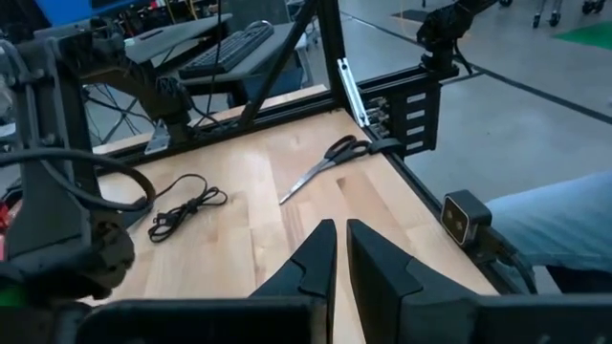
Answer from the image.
Input: Is the scissors less than 20 centimetres away from the gripper tips or not?
Output: no
